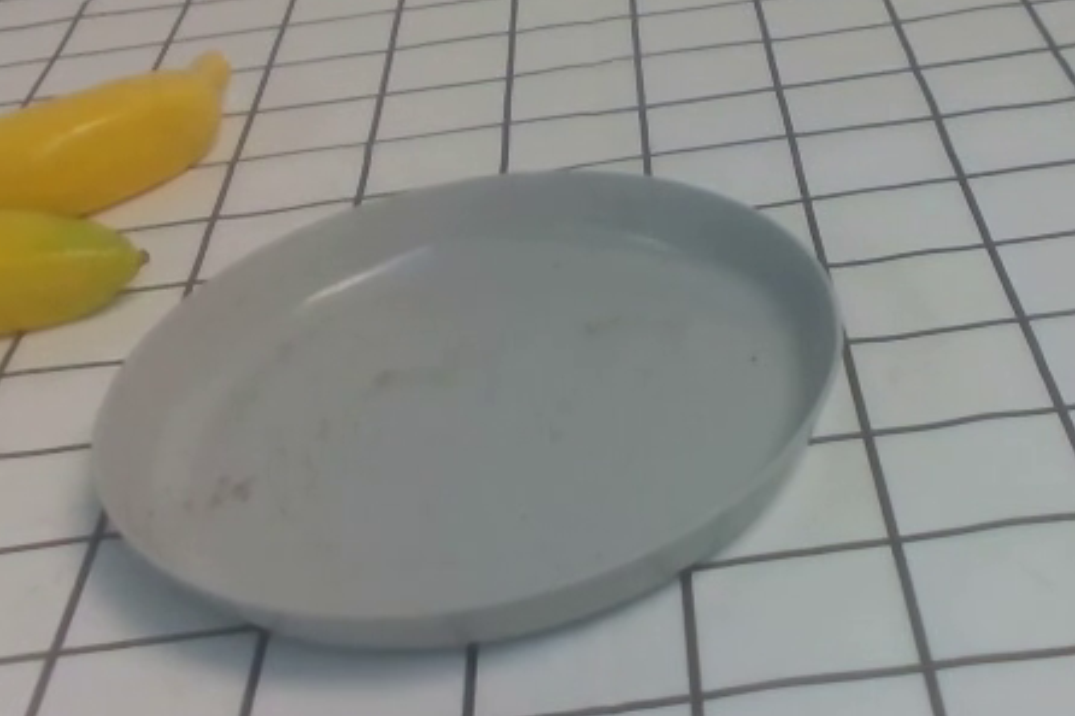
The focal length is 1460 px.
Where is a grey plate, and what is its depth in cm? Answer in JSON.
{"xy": [468, 411], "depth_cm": 38.9}
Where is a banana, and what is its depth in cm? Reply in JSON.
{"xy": [78, 153], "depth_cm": 48.1}
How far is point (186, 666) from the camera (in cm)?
33.1
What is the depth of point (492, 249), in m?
0.450
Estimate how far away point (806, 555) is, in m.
0.337
